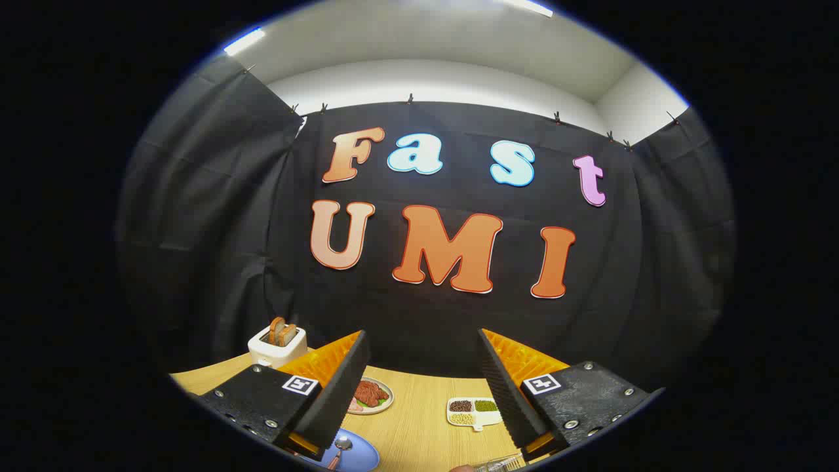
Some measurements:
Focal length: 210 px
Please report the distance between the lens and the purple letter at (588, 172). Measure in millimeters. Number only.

701

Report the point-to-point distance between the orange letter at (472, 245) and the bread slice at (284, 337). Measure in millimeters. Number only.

690

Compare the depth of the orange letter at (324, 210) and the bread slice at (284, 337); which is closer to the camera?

bread slice

